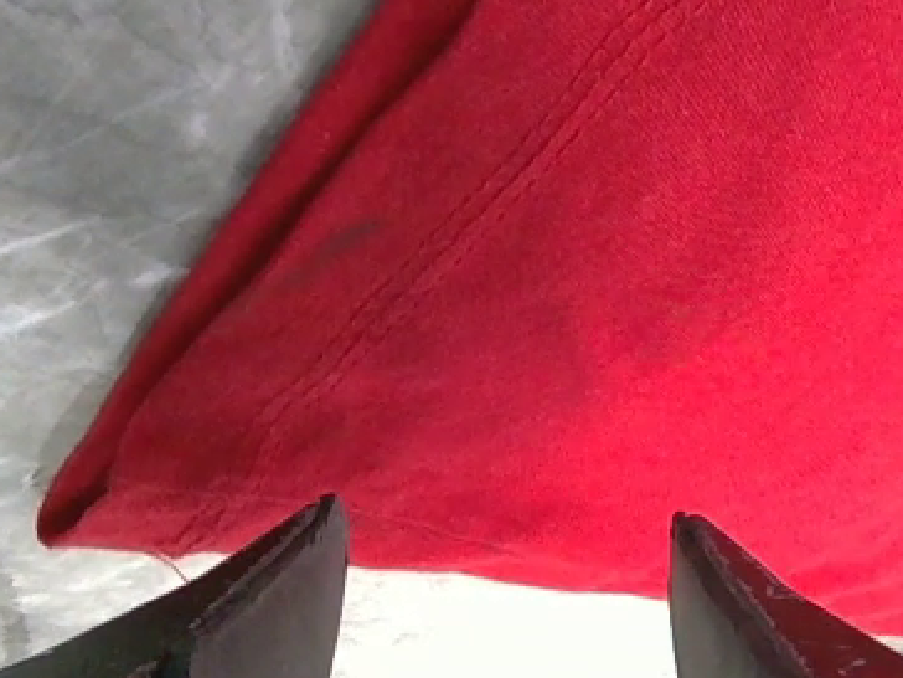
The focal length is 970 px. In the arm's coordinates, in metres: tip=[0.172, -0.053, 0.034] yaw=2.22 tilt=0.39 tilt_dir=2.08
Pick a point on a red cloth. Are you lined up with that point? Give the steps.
Red cloth: pixel (842, 185)
Going straight down, the gripper lands at: (450, 397)
Offset right in the image ≈ 0.068 m
Offset up in the image ≈ 0.026 m
Image right, in the arm's axes = (cos(yaw), sin(yaw)) = (cos(2.22), sin(2.22)) = (-0.605, 0.797)
Image up, in the arm's axes = (-sin(yaw), cos(yaw)) = (-0.797, -0.605)
Move = offset right × image right + offset up × image up = 0.068 × (-0.605, 0.797) + 0.026 × (-0.797, -0.605) = (-0.062, 0.038) m
Target = tip + move = (0.172, -0.053) + (-0.062, 0.038) = (0.110, -0.015) m
Length of the move = √((-0.062)² + 0.038²) = 0.073 m
Lined up (within 0.02 m)? 0.073 ≥ 0.02, so no
